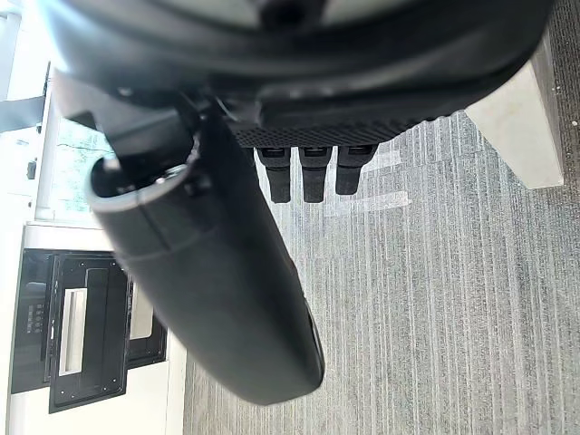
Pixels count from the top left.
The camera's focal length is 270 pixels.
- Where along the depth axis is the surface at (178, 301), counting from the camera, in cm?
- 6.6 cm
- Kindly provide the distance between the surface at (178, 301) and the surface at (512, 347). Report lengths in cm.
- 75.0 cm
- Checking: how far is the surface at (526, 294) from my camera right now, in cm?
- 57.2 cm
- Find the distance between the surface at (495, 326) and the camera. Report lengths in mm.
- 602 mm
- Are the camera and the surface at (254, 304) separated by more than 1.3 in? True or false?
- true
